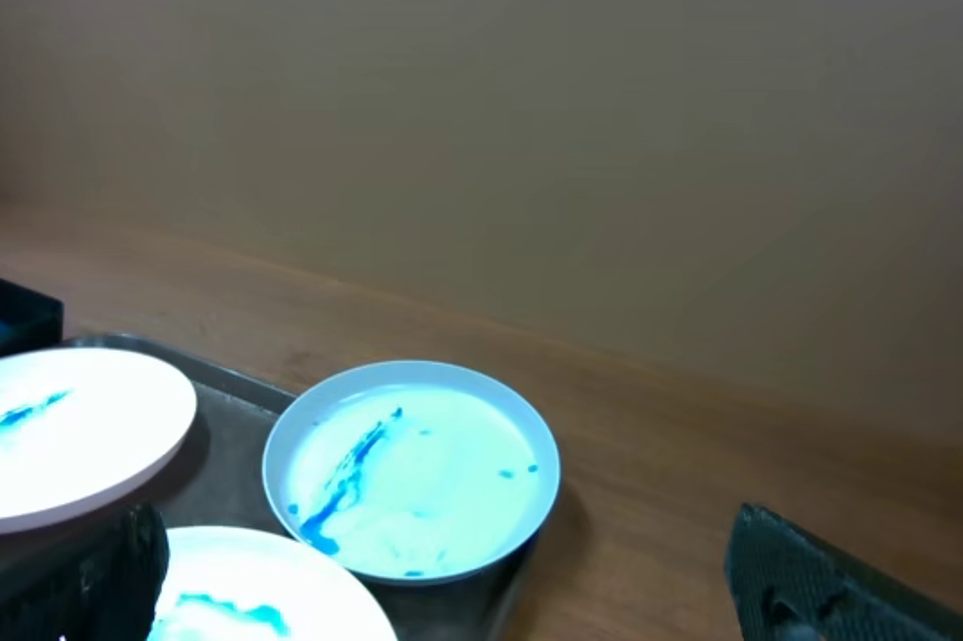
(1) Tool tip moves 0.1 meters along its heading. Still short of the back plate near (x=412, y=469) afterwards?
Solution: Yes
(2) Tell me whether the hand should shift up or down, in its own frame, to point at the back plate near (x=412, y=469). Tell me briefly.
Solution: It's down.
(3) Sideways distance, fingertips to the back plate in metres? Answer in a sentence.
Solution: The side offset from the fingertips to the back plate works out to 0.024 meters to the left.
